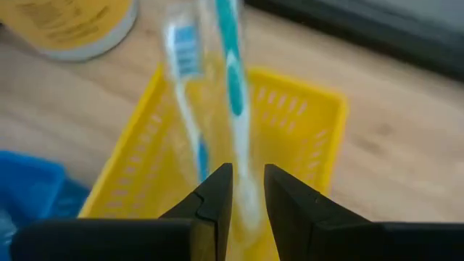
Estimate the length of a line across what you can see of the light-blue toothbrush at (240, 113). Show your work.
Physical size ≈ 1.1 cm
Opposite edges: (231, 115), (249, 113)
Apparent size = sqrt((249 - 231)^2 + (115 - 113)^2) = 18 px
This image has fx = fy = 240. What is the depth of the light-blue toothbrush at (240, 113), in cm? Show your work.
Depth = focal length * physical size / apparent size = 240 * 1.1 / 18 = 14.7 cm
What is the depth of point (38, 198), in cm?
17.6
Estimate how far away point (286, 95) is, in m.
0.147
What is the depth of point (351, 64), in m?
0.204
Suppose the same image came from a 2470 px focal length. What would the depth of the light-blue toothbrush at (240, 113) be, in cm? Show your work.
Depth = focal length * physical size / apparent size = 2470 * 1.1 / 18 = 150.9 cm
